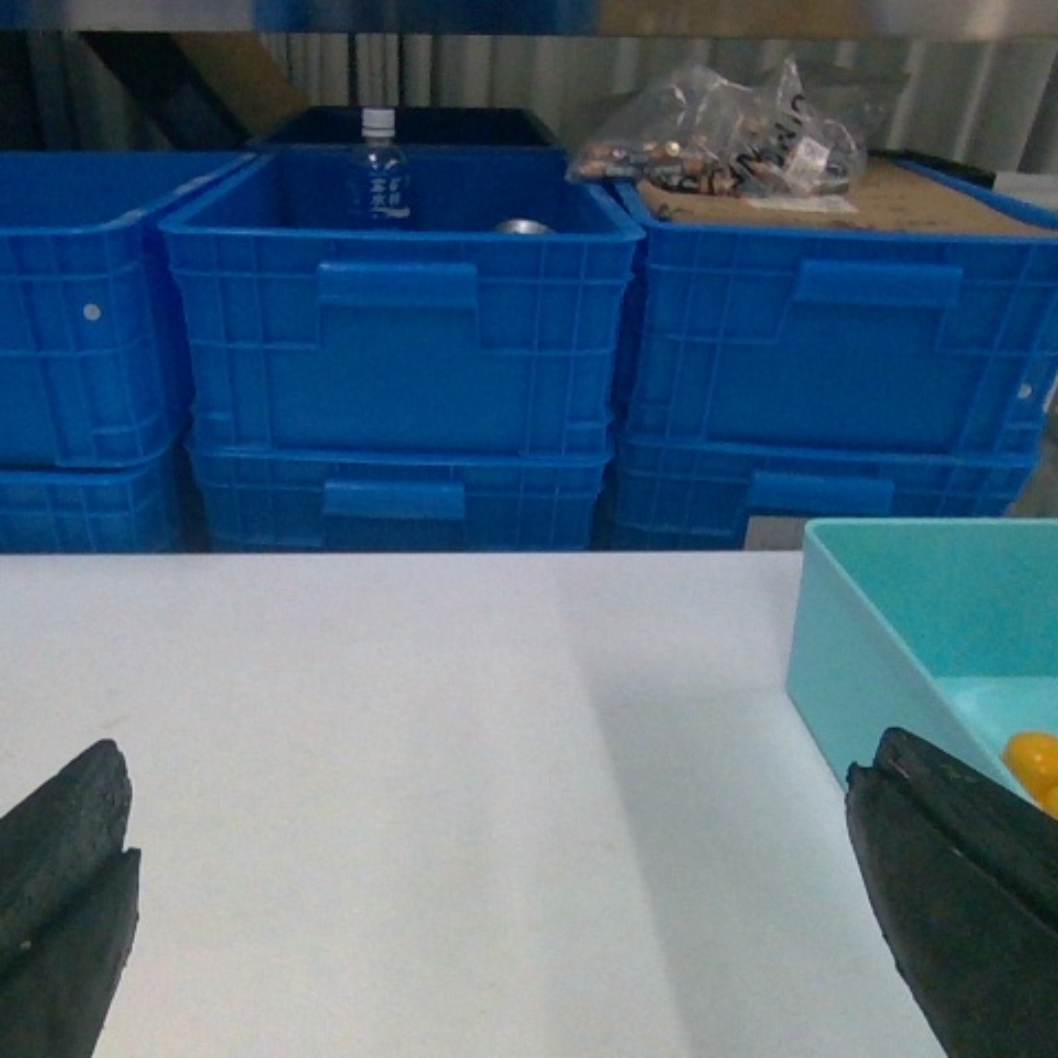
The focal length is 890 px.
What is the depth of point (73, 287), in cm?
53.9
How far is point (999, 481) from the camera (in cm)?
66.1
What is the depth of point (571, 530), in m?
0.673
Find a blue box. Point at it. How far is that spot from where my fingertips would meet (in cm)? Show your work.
Where the fingertips would meet: pixel (502, 752), depth ≈ 10.0 cm
Blue box: pixel (444, 336), depth ≈ 59.4 cm
Ahead = object depth - fingertip depth = 59.4 - 10.0 = 49.4 cm
Right of the fingertips ≈ 0.4 cm
Down from the fingertips ≈ -16.6 cm
Total distance = √(ahead² + right² + down²) = √(49.4² + 0.4² + (-16.6)²) = 52.1 cm
